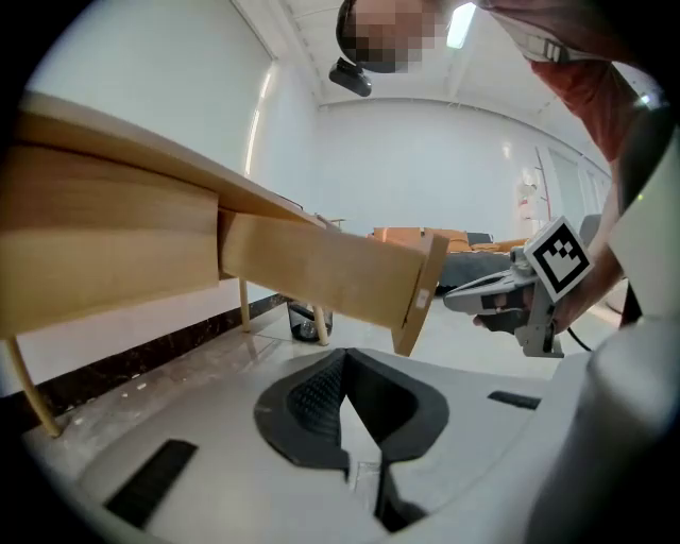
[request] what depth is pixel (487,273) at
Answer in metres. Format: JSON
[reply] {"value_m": 1.37}
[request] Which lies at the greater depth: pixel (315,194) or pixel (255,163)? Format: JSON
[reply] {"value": "pixel (315,194)"}
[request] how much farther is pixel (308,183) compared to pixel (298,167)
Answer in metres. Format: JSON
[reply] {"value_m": 0.27}
